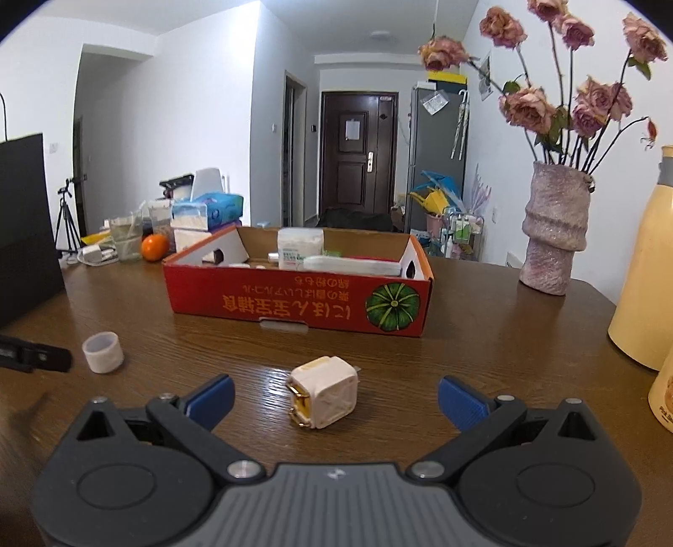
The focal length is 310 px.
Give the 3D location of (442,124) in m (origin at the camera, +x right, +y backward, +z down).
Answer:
(1.008, -2.541, -1.733)

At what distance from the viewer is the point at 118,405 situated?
0.221 meters

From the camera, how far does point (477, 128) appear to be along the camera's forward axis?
2.148 m

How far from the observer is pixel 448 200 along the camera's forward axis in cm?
242.4

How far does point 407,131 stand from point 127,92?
12.876 feet

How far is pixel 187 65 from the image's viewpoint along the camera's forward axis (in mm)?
2252

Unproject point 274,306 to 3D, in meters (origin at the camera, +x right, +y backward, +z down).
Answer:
(-0.074, -0.357, 0.003)

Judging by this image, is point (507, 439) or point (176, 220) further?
point (176, 220)

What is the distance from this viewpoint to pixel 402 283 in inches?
12.71

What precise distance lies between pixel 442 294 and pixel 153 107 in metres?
3.696

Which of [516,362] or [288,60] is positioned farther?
[288,60]

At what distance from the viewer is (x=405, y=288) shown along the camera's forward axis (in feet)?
1.065

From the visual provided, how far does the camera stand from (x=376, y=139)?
168.18 inches

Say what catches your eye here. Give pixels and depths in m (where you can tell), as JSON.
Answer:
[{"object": "cream thermos", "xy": [645, 269]}, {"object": "pink vase", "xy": [553, 231], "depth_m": 0.447}]

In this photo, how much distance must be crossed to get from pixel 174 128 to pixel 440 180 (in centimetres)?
270.4

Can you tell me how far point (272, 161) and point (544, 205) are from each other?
10.565 ft

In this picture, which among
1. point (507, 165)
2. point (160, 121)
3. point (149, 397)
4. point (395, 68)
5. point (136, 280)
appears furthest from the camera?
point (395, 68)

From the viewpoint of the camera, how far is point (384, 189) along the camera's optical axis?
4.574m
